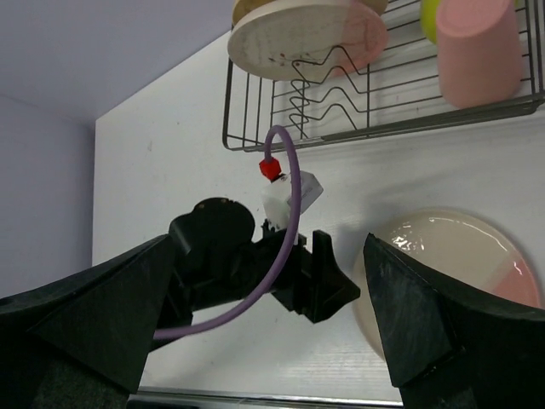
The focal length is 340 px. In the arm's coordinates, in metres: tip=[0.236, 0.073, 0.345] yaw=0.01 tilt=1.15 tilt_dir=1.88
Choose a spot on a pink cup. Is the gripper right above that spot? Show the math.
Pink cup: pixel (479, 50)
Going straight down, the gripper lands at: (424, 256)
Gap right in the image ≈ 0.088 m
Gap up in the image ≈ 0.188 m
Image right, in the arm's axes = (cos(yaw), sin(yaw)) = (cos(0.01), sin(0.01)) = (1.000, 0.010)
Image up, in the arm's axes = (-sin(yaw), cos(yaw)) = (-0.010, 1.000)
Move = gap right × image right + gap up × image up = 0.088 × (1.000, 0.010) + 0.188 × (-0.010, 1.000) = (0.086, 0.189) m
Target = tip + move = (0.236, 0.073) + (0.086, 0.189) = (0.322, 0.262) m
Distance to move = √(0.086² + 0.189²) = 0.208 m
Lined up (within 0.02 m)? 0.208 ≥ 0.02, so no
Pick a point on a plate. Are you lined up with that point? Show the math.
Plate: pixel (286, 31)
Going straight down, the gripper lands at: (424, 256)
Gap right in the image ≈ -0.109 m
Gap up in the image ≈ 0.273 m
Image right, in the arm's axes = (cos(yaw), sin(yaw)) = (cos(0.01), sin(0.01)) = (1.000, 0.010)
Image up, in the arm's axes = (-sin(yaw), cos(yaw)) = (-0.010, 1.000)
Move = gap right × image right + gap up × image up = -0.109 × (1.000, 0.010) + 0.273 × (-0.010, 1.000) = (-0.112, 0.272) m
Target = tip + move = (0.236, 0.073) + (-0.112, 0.272) = (0.124, 0.345) m
Distance to move = √((-0.112)² + 0.272²) = 0.294 m
Lined up (within 0.02 m)? 0.294 ≥ 0.02, so no
